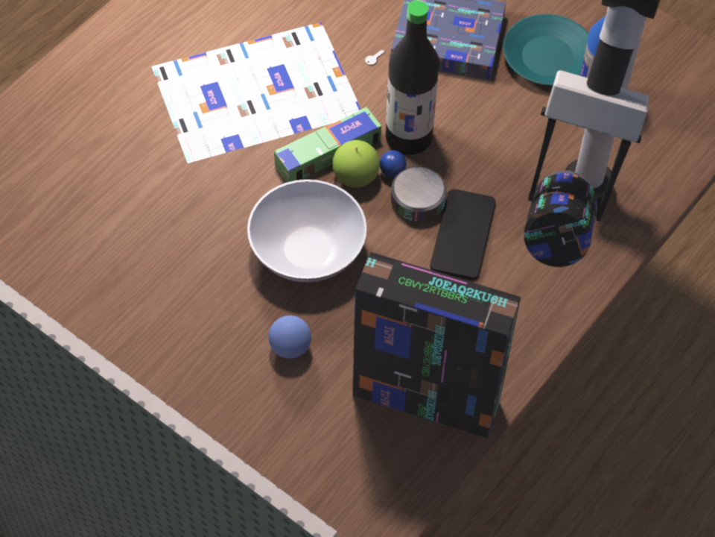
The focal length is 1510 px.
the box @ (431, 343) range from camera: 2.0 meters
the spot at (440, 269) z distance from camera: 2.3 meters
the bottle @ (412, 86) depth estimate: 2.3 meters
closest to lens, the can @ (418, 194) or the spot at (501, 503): the can @ (418, 194)
